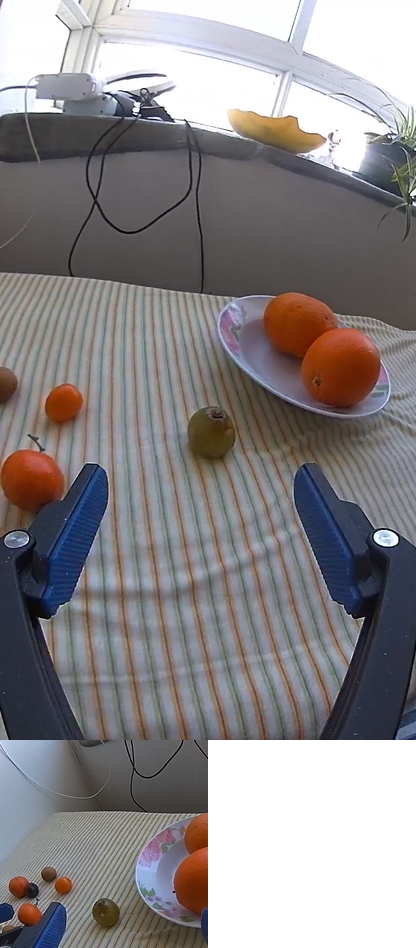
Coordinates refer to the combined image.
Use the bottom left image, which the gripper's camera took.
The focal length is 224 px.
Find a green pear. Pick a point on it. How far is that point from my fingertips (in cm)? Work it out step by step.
Where the fingertips would meet: pixel (133, 910), depth ~ 12.9 cm
Green pear: pixel (106, 912), depth ~ 24.7 cm
Ahead = object depth - fingertip depth = 24.7 - 12.9 = 11.8 cm
Right of the fingertips ~ -3.0 cm
Down from the fingertips ~ 3.5 cm
Total distance = sqrt(ahead**2 + right**2 + down**2) = sqrt(11.8**2 + (-3.0)**2 + 3.5**2) = 12.7 cm
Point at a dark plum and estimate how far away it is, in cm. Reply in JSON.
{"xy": [32, 890], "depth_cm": 34.0}
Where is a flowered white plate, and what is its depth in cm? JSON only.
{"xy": [148, 874], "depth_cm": 26.8}
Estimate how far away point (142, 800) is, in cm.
64.4
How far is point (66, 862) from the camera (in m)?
0.395
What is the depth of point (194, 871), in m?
0.192
